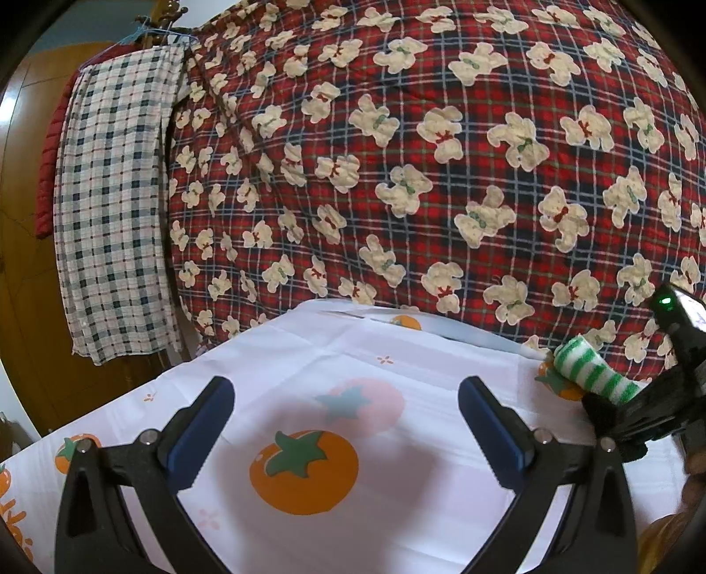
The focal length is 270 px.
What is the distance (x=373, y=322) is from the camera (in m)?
0.42

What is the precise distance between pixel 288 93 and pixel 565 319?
21.63 inches

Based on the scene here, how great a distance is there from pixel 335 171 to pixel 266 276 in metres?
0.28

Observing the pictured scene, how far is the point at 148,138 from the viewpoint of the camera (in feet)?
1.60

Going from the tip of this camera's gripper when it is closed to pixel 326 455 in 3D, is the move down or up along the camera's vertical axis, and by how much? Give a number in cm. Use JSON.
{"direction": "down", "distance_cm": 8.7}

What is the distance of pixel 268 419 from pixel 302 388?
5.6 cm

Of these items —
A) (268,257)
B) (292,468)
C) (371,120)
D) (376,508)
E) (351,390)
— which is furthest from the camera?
(268,257)

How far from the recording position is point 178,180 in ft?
1.88

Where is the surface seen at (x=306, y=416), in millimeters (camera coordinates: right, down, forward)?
(-36, 105, 232)

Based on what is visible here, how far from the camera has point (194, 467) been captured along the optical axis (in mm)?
67

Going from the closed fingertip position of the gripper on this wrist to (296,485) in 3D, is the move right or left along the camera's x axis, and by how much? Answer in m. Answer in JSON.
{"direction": "left", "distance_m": 0.035}

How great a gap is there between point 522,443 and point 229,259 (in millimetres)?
639

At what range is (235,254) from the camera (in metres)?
0.57

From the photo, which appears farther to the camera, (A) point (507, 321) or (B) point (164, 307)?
(B) point (164, 307)

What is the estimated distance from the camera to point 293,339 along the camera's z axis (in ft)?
1.18

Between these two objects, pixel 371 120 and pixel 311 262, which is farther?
pixel 311 262

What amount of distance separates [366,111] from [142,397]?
0.45 meters

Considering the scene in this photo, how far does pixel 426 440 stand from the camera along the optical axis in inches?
8.03

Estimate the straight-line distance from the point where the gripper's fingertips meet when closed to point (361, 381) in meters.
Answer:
0.17

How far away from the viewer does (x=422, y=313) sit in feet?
1.28

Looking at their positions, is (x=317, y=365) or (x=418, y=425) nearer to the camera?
(x=418, y=425)

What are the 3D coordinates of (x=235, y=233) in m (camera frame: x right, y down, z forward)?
(-0.246, -0.155, 0.558)

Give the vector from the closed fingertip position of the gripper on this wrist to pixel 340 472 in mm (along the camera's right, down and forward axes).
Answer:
(-3, 93, 44)

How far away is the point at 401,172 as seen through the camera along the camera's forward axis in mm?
316

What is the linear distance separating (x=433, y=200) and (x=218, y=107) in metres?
0.57

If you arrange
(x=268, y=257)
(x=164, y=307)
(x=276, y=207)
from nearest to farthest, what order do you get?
1. (x=276, y=207)
2. (x=268, y=257)
3. (x=164, y=307)

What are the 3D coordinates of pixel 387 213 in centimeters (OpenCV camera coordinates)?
(5.7, -12.0, 34.7)
